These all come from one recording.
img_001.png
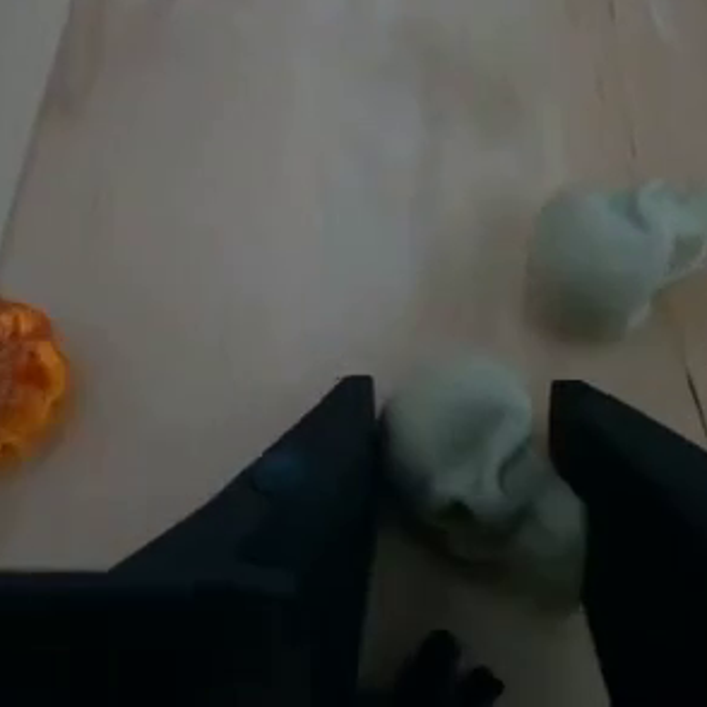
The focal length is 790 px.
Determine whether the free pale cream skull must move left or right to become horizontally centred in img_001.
left
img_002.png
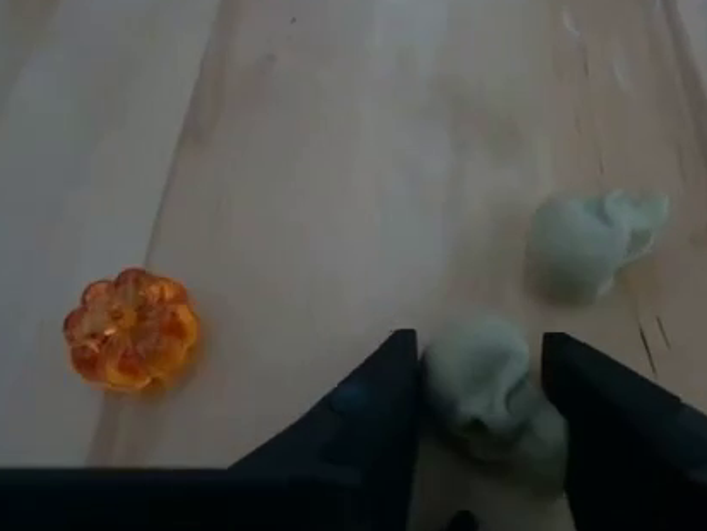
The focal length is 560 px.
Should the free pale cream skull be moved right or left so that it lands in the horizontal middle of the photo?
left
